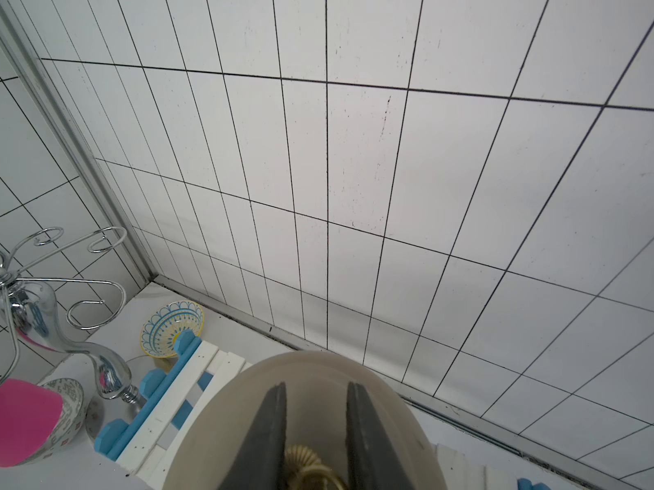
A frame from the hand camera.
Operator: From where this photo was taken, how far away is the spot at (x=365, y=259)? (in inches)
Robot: Looks like 15.1 inches.
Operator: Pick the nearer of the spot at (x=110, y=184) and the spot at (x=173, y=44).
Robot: The spot at (x=173, y=44), by the look of it.
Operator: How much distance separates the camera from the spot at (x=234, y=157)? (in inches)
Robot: Approximately 14.6 inches.
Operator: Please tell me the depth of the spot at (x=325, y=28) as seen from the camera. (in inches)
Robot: It's 9.5 inches away.
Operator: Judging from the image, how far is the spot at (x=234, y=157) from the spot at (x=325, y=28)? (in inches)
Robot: 7.6 inches
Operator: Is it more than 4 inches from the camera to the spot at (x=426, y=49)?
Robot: yep
